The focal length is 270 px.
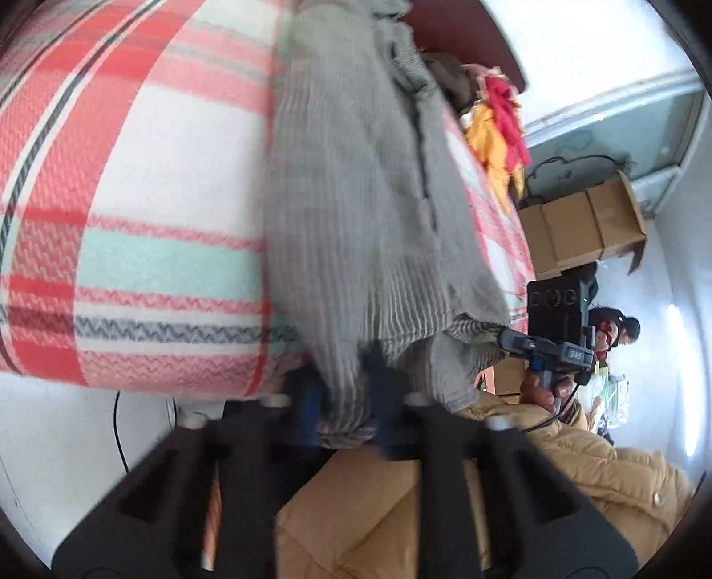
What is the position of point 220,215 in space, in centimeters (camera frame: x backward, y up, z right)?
(-10.2, 3.0, -5.4)

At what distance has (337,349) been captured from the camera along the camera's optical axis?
0.348ft

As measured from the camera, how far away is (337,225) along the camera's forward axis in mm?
119

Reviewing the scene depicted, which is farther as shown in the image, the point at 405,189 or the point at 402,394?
the point at 405,189

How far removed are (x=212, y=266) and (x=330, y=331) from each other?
5.3cm

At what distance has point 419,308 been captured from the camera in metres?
0.149

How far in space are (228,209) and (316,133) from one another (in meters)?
0.061

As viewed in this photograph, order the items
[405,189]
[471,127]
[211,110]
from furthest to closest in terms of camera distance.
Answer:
[471,127]
[405,189]
[211,110]

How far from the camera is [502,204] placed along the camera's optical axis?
1.746 feet

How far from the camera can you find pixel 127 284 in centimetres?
7.2

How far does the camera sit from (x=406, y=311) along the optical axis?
14.5cm

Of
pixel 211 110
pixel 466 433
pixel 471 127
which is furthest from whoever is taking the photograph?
pixel 471 127

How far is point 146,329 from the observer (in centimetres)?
7.6

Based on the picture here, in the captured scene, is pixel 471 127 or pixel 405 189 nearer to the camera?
pixel 405 189

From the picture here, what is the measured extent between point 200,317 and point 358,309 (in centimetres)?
6.7

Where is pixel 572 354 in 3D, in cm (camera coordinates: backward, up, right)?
(-18.0, -6.0, 19.9)

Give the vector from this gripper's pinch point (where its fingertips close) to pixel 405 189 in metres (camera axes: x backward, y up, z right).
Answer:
(-0.052, 0.104, 0.039)

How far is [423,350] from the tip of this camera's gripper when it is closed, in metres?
0.047

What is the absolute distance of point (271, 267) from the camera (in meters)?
0.114

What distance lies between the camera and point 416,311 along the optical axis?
0.147 metres

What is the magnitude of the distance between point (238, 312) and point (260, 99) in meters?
0.124

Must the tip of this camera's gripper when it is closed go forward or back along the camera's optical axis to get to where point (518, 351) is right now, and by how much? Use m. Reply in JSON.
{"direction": "forward", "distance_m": 0.081}

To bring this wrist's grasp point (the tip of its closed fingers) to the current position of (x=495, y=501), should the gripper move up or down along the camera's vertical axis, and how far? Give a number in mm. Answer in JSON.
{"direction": "down", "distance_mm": 24}

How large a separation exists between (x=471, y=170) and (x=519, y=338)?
32.1 cm

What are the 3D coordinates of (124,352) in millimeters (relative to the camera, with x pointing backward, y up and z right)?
(-69, -22, -79)

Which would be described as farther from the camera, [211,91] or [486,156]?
[486,156]

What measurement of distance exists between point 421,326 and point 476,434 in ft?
0.260
